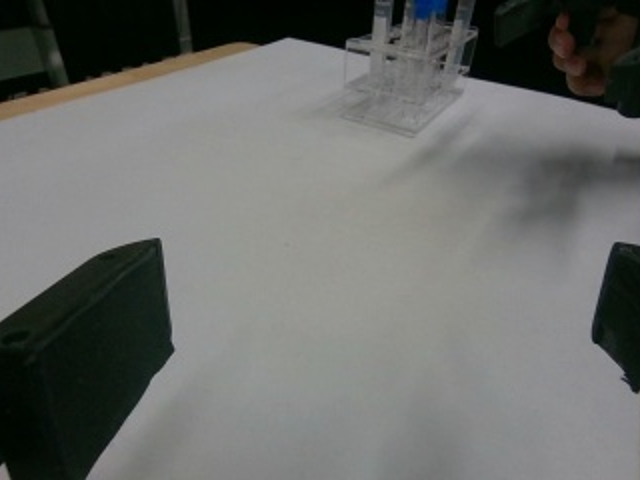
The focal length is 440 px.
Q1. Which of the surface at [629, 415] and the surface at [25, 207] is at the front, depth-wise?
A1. The nearer one is the surface at [629, 415].

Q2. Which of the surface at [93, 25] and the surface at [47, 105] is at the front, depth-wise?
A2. The nearer one is the surface at [47, 105].

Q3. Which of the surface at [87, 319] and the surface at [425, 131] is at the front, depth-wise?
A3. The nearer one is the surface at [87, 319].

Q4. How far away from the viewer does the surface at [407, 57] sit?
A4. The depth is 37.5 cm.

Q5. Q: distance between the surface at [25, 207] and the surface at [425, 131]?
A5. I'd say 33.1 cm.

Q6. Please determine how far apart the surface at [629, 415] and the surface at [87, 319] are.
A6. The distance is about 21.4 cm.

